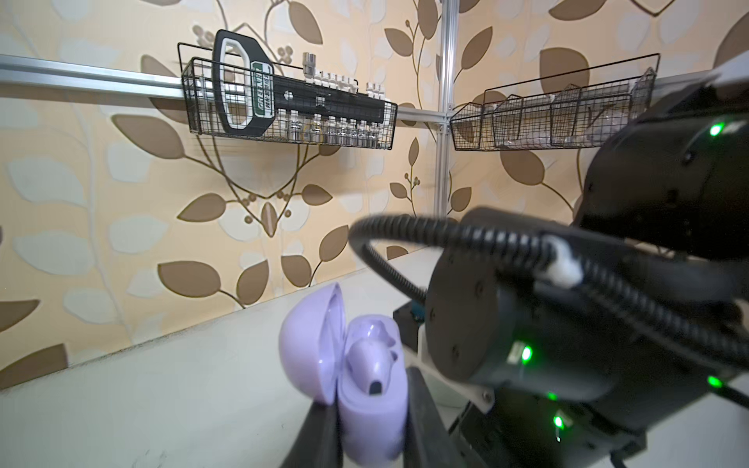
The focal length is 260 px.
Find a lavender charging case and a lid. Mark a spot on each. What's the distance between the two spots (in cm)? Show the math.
Lavender charging case: pixel (344, 367), depth ~ 7.9 cm
Lid: pixel (313, 328), depth ~ 7.8 cm
Offset across the image ~ 1.5 cm
Depth offset = 7.9 - 7.8 = 0.1 cm
Total distance = sqrt(offset across the image**2 + depth offset**2) = sqrt(1.5**2 + 0.1**2) = 1.5 cm
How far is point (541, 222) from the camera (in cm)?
9.0
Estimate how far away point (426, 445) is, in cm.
6.3
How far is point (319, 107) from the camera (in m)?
0.462
